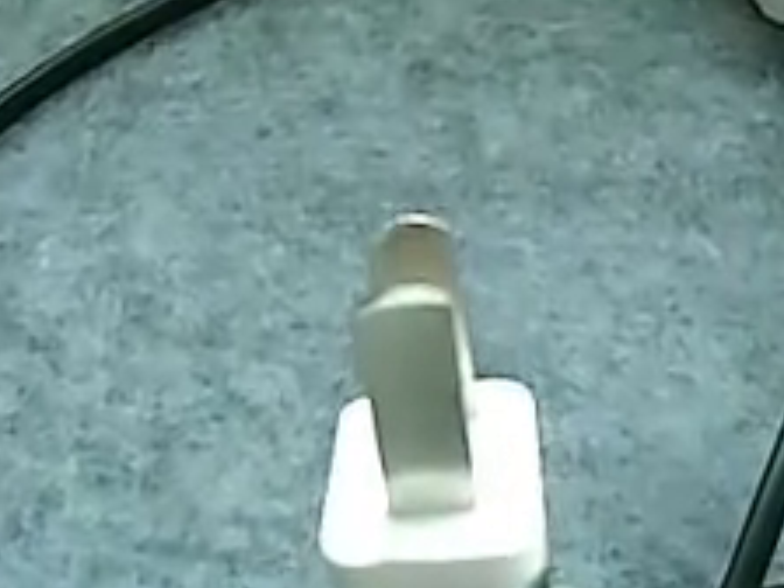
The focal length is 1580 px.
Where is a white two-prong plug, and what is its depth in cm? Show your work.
Location: (432, 512)
Endpoints: (325, 553), (541, 570)
Size in pixels = √((541 − 325)² + (570 − 553)²) = 217 px
True size ≈ 1.6 cm
Depth = focal length × true size ÷ size in pixels = 1580 × 1.6 ÷ 217 = 11.6 cm
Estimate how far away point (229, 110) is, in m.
0.247
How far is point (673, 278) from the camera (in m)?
0.236
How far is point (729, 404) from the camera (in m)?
0.225
